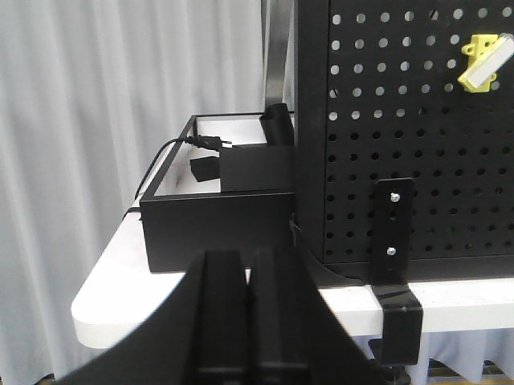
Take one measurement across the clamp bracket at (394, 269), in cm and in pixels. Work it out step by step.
Physical size ~ 14.7 cm
Opposite edges: (388, 180), (401, 365)
Size in the image = sqrt((401 - 388)**2 + (365 - 180)**2) = 185 px
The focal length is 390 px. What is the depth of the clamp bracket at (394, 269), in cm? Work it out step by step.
Depth = focal length * physical size / size in the image = 390 * 14.7 / 185 = 31.0 cm
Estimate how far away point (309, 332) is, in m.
0.073
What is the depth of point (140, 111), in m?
1.019
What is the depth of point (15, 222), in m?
1.087
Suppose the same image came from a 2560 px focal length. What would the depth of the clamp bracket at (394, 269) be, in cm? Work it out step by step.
Depth = focal length * physical size / size in the image = 2560 * 14.7 / 185 = 203.4 cm
